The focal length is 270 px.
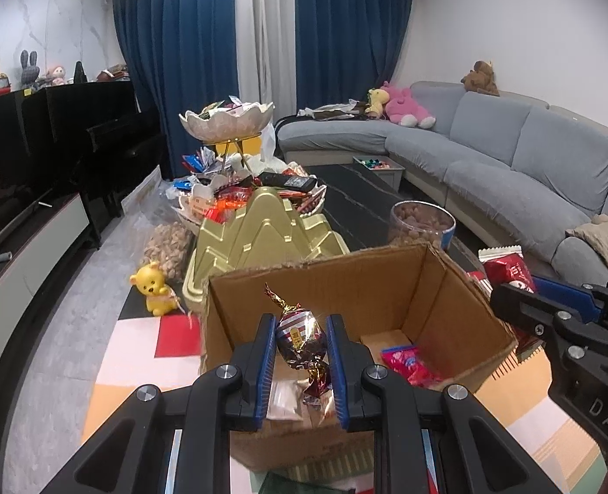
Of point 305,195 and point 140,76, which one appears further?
point 140,76

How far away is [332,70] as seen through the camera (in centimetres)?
217.1

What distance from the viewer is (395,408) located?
61 mm

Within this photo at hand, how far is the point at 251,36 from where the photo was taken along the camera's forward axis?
1.84 meters

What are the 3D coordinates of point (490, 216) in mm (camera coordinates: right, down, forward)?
(761, -128, 893)

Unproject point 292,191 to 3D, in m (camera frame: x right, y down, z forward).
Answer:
(-0.022, -0.100, 0.480)

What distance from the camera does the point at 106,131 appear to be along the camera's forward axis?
3.939 ft

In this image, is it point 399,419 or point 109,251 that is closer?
point 399,419

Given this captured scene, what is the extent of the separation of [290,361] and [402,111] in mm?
2412

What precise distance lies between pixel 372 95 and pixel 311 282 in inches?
99.81

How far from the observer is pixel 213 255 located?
0.937 feet

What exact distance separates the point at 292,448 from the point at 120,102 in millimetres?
2741

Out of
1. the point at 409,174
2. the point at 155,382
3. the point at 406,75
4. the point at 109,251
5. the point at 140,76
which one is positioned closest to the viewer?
the point at 155,382

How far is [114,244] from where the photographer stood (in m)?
1.39

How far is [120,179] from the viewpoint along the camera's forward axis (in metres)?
1.57

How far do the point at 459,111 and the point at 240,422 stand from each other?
7.541 ft

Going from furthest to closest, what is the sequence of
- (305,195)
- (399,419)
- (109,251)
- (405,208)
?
(109,251) > (305,195) > (405,208) > (399,419)

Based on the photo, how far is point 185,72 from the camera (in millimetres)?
1863

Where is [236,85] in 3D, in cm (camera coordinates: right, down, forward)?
(-61.0, -147.7, 206.5)

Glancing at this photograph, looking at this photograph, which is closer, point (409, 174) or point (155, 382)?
point (155, 382)

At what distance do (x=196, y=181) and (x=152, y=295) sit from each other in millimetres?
403

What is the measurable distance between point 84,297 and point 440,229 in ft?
4.78

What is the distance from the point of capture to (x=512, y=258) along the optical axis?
0.11 m
